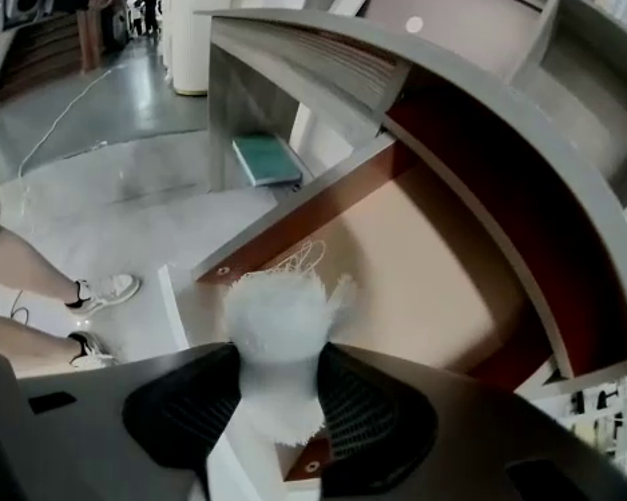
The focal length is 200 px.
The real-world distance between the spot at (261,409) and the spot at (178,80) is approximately 51 in.
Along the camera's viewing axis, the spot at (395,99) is 5 in out.
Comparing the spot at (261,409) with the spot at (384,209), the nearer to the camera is the spot at (261,409).
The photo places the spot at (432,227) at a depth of 7 in.
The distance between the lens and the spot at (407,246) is 7 in.
